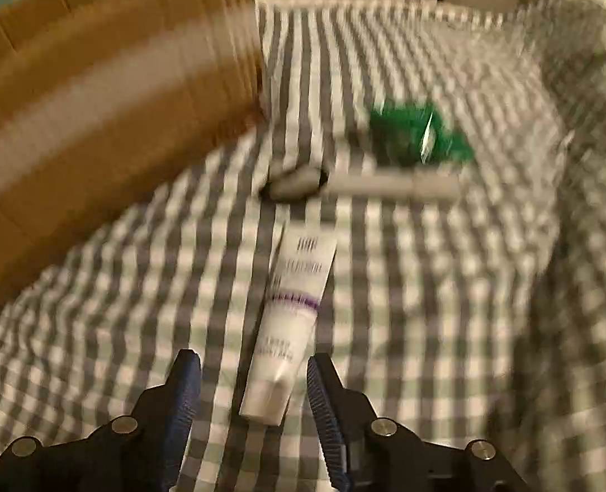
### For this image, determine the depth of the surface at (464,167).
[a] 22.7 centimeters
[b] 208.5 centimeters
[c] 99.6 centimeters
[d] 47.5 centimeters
[a]

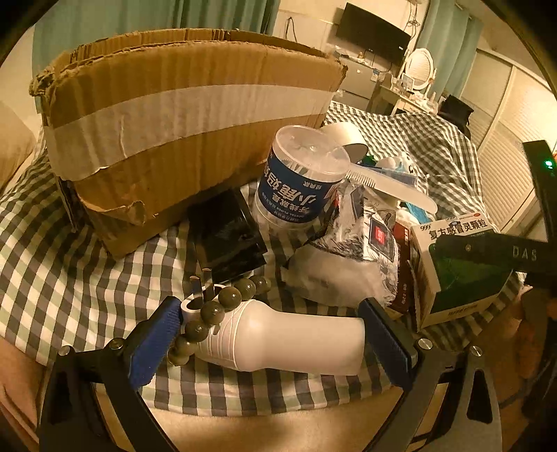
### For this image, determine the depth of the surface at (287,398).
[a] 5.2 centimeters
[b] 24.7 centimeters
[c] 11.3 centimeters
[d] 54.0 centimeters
[c]

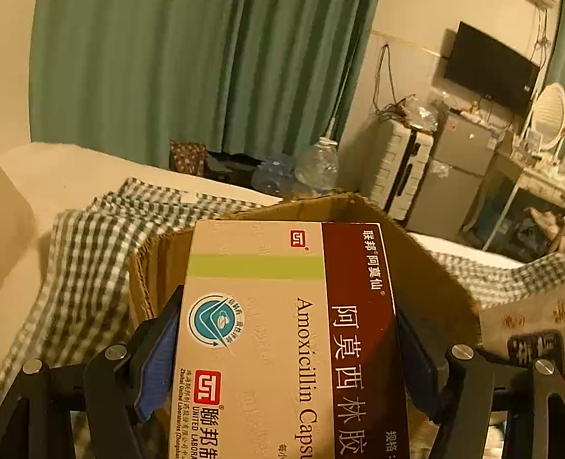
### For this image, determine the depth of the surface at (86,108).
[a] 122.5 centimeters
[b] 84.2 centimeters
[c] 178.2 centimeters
[b]

